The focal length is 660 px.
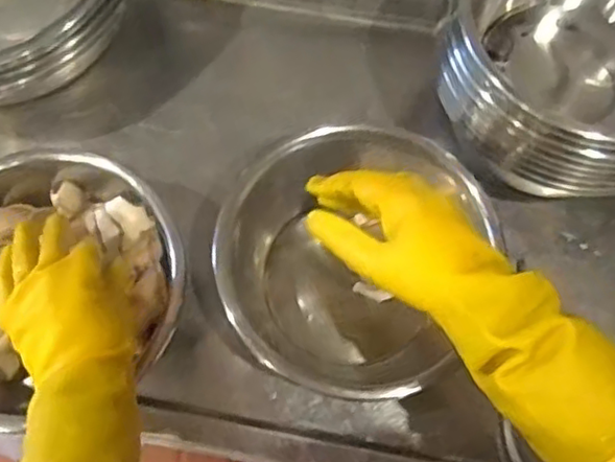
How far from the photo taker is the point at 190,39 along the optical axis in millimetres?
740

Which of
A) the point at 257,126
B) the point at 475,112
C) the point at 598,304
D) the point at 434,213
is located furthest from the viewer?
the point at 257,126

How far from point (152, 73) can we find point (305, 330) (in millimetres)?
334

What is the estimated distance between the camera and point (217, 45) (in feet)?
2.457

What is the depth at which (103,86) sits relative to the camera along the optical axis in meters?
0.701

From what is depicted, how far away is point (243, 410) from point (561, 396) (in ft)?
1.005

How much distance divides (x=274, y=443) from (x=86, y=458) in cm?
23.6

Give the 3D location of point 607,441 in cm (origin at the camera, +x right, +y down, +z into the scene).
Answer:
(16.1, 11.3, 36.7)

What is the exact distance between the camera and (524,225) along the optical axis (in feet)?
2.169

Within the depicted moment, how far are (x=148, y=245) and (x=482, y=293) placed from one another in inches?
11.76

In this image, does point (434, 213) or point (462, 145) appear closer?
point (434, 213)

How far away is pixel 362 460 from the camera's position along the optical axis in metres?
0.576

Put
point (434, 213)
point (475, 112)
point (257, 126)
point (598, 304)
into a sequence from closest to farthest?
1. point (434, 213)
2. point (475, 112)
3. point (598, 304)
4. point (257, 126)

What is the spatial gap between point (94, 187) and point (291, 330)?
229 mm

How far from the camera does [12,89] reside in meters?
0.660

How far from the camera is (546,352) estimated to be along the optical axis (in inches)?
14.99

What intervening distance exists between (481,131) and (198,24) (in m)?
0.350

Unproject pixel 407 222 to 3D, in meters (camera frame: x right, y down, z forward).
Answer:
(0.064, -0.006, 0.427)

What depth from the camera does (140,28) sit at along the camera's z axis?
0.725 meters

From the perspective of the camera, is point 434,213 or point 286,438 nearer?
point 434,213

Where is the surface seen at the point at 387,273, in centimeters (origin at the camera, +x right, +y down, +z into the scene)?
(5.1, 2.7, 42.9)

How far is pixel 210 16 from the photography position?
74.6 centimetres
